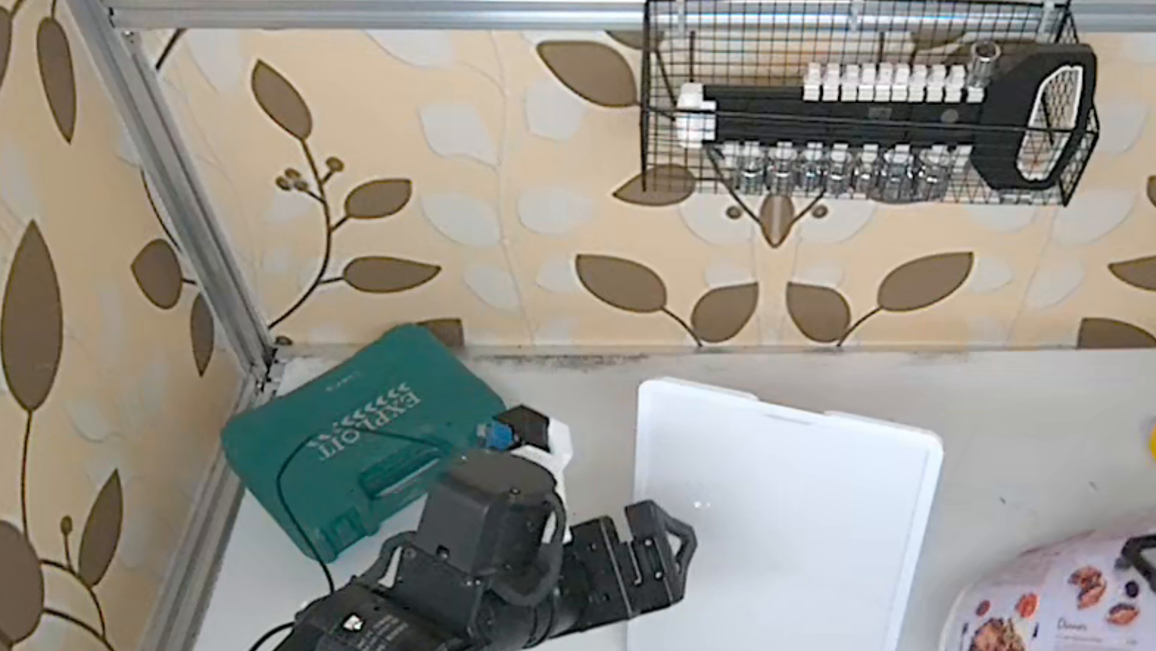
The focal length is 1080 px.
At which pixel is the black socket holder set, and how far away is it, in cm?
(1016, 117), 85.6 cm
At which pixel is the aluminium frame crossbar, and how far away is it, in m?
(112, 3), 0.930 m
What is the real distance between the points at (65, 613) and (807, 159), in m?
0.736
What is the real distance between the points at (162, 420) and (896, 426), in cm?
75.4
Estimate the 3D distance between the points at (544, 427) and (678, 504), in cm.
24.2
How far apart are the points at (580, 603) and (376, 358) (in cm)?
62.2
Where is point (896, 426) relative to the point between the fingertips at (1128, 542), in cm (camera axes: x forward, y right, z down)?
-4.6, -18.4, -8.6
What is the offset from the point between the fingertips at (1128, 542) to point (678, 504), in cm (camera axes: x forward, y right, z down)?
10.3, -34.3, -2.5
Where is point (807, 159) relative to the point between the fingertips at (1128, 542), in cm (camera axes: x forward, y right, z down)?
7.1, -23.6, -30.9
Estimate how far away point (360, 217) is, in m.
1.128
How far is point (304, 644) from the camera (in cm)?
52.0
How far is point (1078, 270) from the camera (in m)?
1.185
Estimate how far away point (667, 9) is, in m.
0.922
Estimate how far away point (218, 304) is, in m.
1.190
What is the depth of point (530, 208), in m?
1.118
